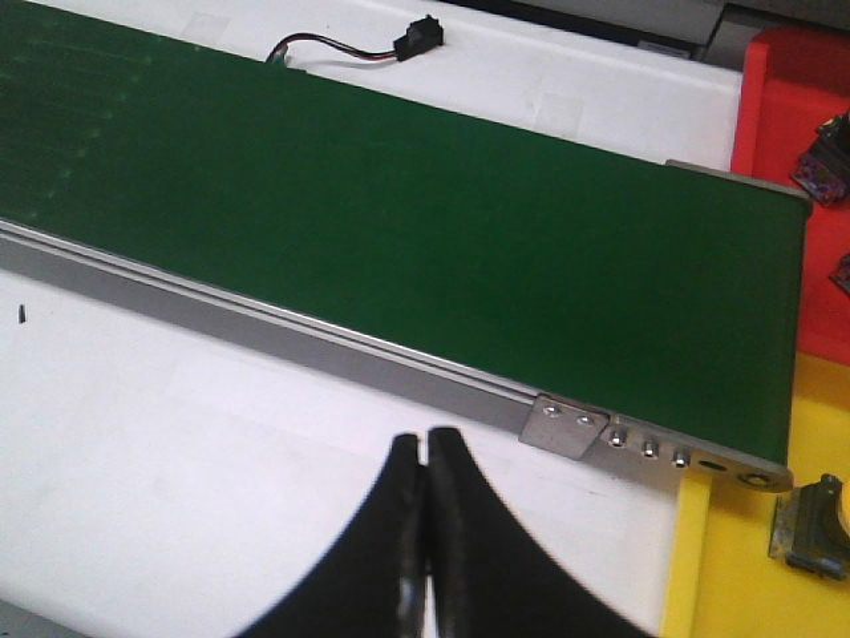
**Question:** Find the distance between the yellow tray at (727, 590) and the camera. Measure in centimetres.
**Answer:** Approx. 32.2 cm.

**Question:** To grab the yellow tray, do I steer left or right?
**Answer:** Right.

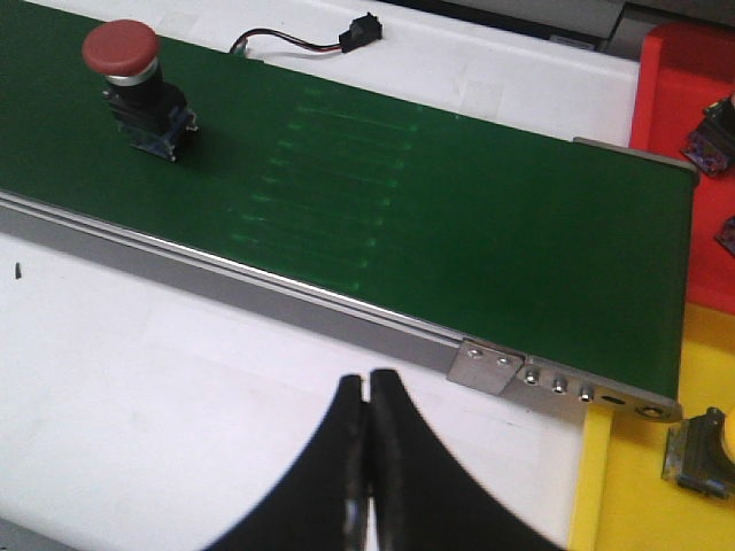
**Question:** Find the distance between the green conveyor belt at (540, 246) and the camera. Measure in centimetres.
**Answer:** Approx. 32.6 cm.

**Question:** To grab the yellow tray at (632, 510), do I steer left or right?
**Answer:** Right.

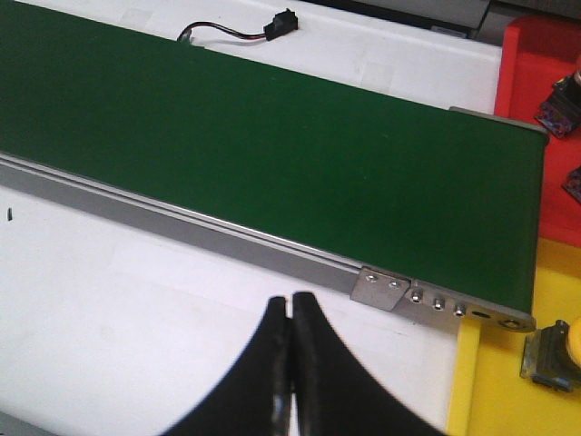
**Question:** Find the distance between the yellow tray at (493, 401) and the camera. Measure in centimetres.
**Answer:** Approx. 32.2 cm.

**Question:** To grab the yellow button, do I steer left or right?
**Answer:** Right.

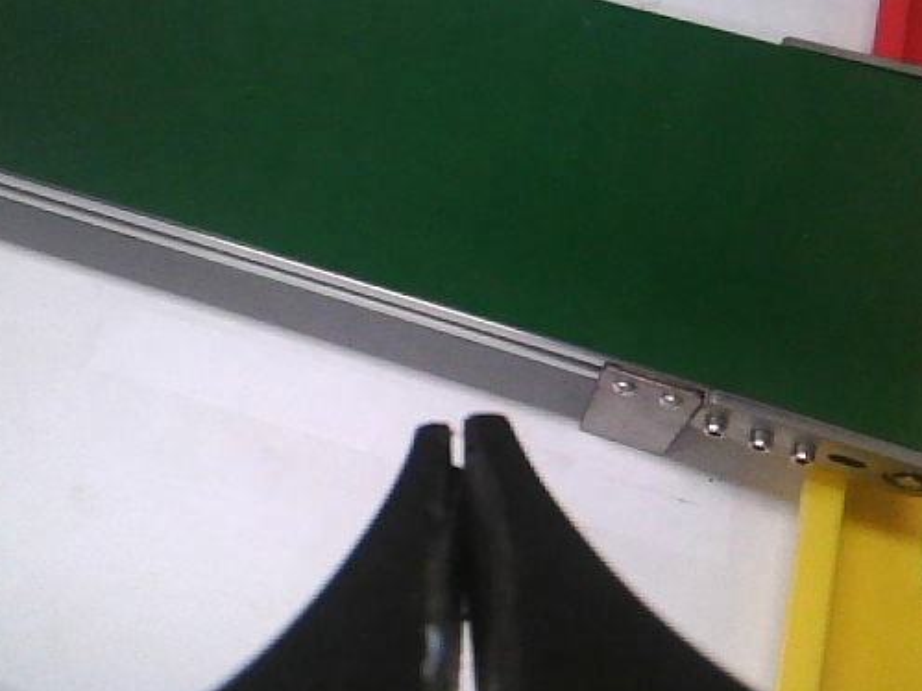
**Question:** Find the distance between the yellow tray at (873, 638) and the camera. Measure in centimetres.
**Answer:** Approx. 32.2 cm.

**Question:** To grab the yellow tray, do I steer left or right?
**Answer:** Right.

